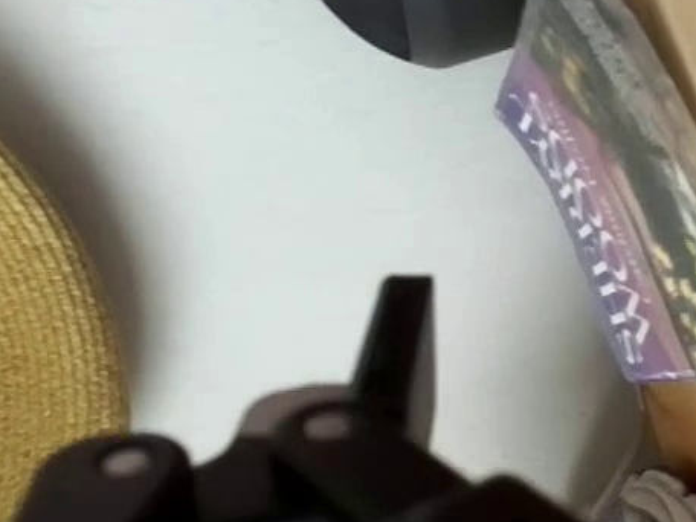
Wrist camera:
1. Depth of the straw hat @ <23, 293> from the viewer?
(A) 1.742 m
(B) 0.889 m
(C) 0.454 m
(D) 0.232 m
(C)
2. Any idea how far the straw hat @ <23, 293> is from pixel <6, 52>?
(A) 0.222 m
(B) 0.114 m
(B)
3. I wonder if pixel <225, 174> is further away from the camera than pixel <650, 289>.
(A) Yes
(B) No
(A)
